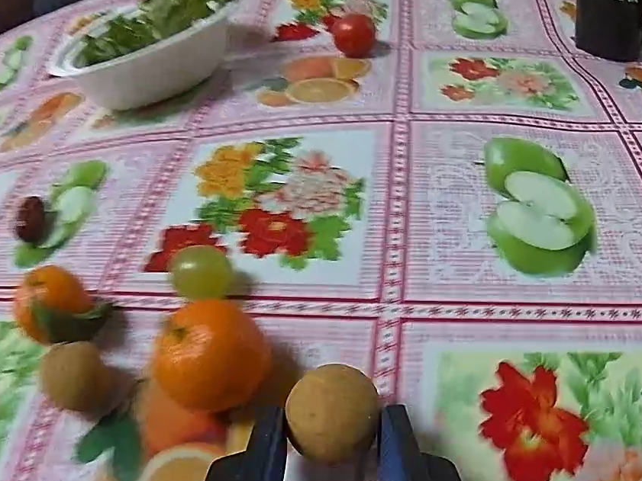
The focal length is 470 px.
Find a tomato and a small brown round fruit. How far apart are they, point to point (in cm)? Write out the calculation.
Tomato: pixel (352, 32), depth ≈ 29.2 cm
Small brown round fruit: pixel (335, 400), depth ≈ 11.3 cm
Gap across the image ≈ 21.1 cm
Depth gap = 29.2 - 11.3 = 17.9 cm
Straight-line distance = sqrt(gap across the image^2 + depth gap^2) = sqrt(21.1^2 + 17.9^2) = 27.7 cm
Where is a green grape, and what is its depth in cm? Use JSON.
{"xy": [199, 273], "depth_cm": 16.8}
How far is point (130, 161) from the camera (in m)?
0.25
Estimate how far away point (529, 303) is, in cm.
15.6
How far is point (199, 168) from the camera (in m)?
0.24
